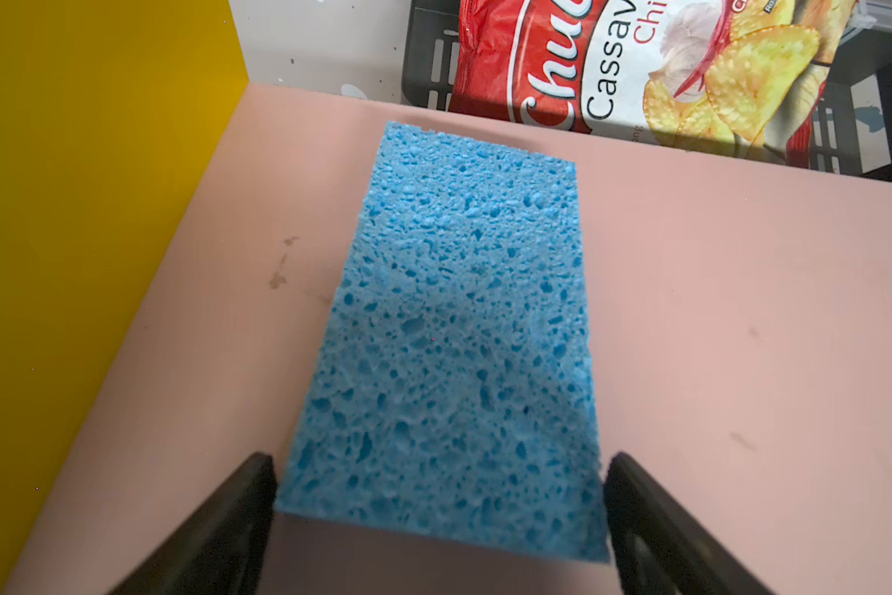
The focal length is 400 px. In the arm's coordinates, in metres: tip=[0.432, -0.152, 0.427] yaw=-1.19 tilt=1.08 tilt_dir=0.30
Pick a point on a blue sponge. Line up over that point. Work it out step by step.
Blue sponge: pixel (448, 433)
Going straight down, the gripper lands at: (433, 474)
Offset right in the image ≈ 0.003 m
Offset up in the image ≈ 0.007 m
Image right, in the arm's axes = (cos(yaw), sin(yaw)) = (cos(-1.19), sin(-1.19)) = (0.372, -0.928)
Image up, in the arm's axes = (-sin(yaw), cos(yaw)) = (0.928, 0.372)
Move = offset right × image right + offset up × image up = 0.003 × (0.372, -0.928) + 0.007 × (0.928, 0.372) = (0.008, 0.000) m
New position = tip + move = (0.432, -0.152) + (0.008, 0.000) = (0.440, -0.152) m
Length of the move = √(0.008² + 0.000²) = 0.008 m
Already lined up (within 0.02 m)? 0.008 < 0.02, so yes
